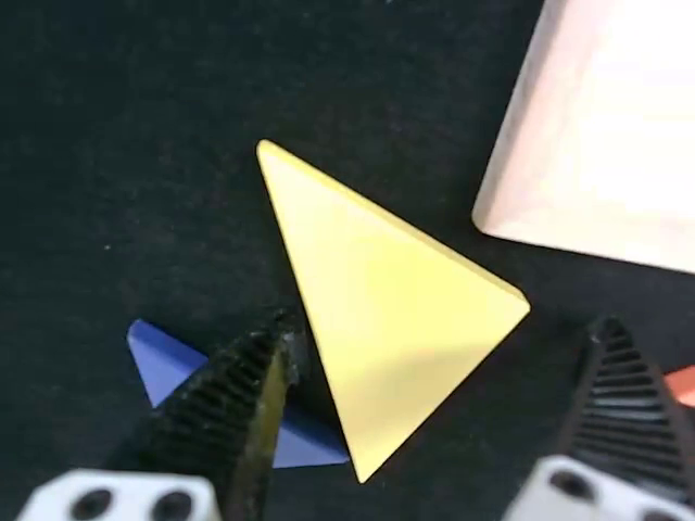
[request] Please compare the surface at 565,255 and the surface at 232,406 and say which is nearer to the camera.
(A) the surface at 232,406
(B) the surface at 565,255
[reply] A
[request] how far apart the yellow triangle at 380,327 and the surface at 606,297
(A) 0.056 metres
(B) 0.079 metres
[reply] A
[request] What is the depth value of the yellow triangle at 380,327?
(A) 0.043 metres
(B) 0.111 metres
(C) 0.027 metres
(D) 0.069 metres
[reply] B
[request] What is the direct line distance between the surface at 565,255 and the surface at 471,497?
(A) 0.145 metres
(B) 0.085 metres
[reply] B
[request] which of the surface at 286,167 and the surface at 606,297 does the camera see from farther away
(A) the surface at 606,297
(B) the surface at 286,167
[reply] A
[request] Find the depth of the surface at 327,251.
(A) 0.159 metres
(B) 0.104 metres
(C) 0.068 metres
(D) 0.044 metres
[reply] B
